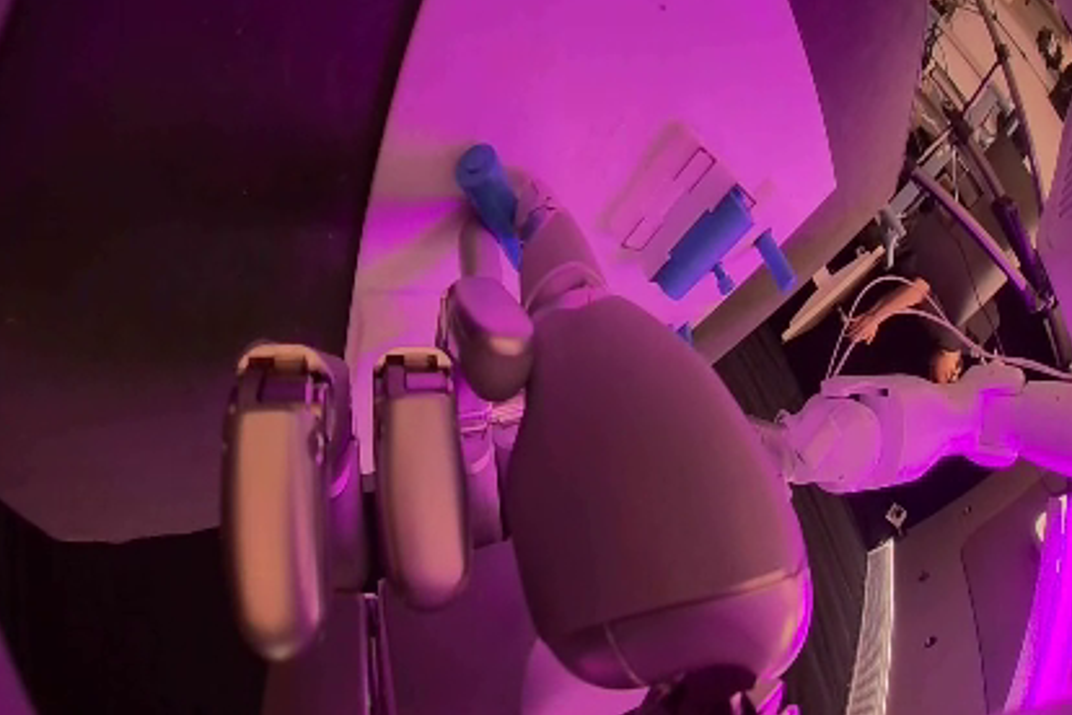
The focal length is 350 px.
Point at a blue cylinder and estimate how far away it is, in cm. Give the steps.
Pixel: (713, 234)
Edges: (661, 288), (747, 202)
Apparent span = sqrt((747 - 661)^2 + (288 - 202)^2) = 122 px
Actual span: about 6.3 cm
Distance from the camera = focal length * actual span / apparent span = 350 * 6.3 / 122 = 18.1 cm
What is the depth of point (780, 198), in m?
0.240
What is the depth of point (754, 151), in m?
0.177
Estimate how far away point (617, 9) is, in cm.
8.9
